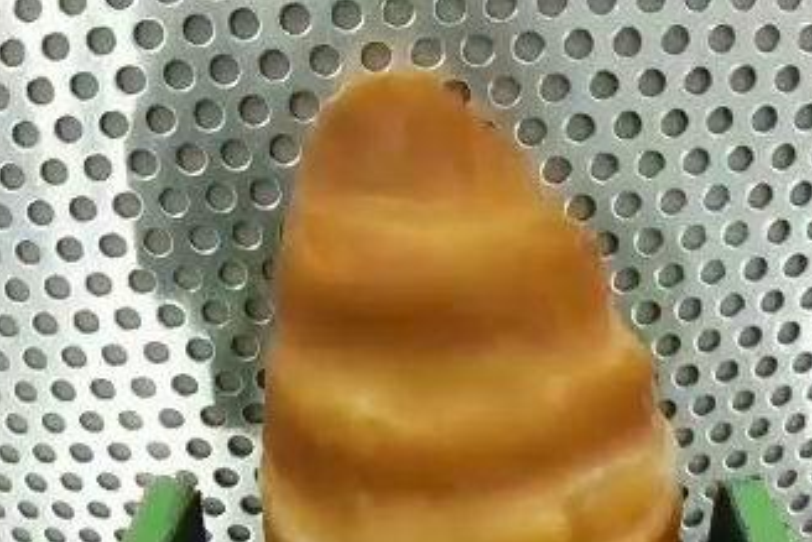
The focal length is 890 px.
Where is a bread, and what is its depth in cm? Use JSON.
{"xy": [471, 483], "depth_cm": 11.7}
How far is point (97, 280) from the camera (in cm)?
15.0
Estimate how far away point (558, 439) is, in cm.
11.9
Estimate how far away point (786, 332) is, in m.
0.16
